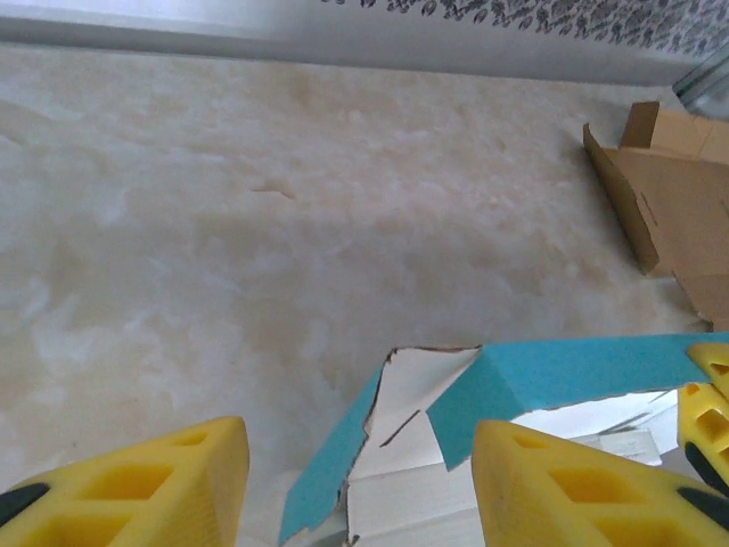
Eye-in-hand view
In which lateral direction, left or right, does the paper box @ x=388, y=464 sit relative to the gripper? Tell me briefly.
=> The paper box @ x=388, y=464 lies to the gripper's right.
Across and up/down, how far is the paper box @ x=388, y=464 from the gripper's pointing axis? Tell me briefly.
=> You'd move 2 centimetres right and 13 centimetres down.
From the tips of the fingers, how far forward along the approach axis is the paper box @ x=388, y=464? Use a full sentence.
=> Moving straight along its axis, the tool tip reaches the level of the paper box @ x=388, y=464 after 10 centimetres.
